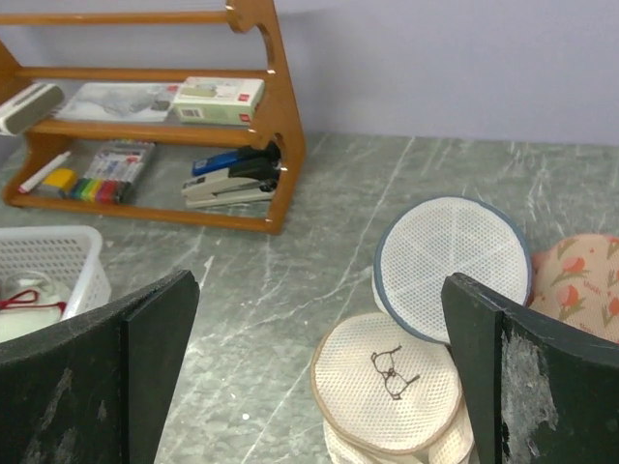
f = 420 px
Of the two, point (x=272, y=345) and point (x=466, y=102), which is closest to the camera? Point (x=272, y=345).
Please report the distance between the lens and point (x=188, y=146). Roughly is fine. Approx. 782 mm.
From where this photo was taken, how far away is point (x=322, y=416)? Roughly is fine. Approx. 475 mm.
Please estimate how far point (x=398, y=223) lies from point (x=466, y=102). Roughly is fine. Approx. 296 mm.
